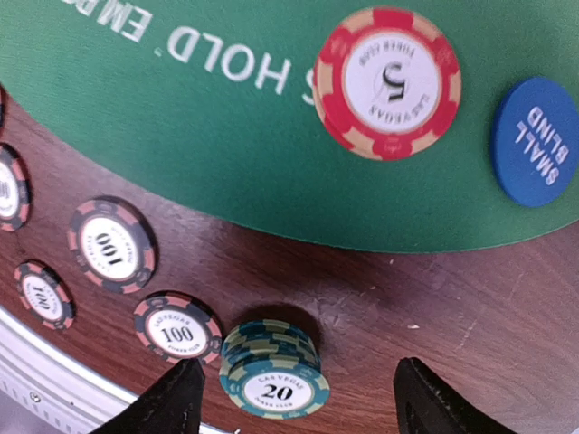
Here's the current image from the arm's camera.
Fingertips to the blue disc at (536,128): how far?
12.0 centimetres
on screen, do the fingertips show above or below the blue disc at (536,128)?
below
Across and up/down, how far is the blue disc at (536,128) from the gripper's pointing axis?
8.4 centimetres to the right, 8.2 centimetres up
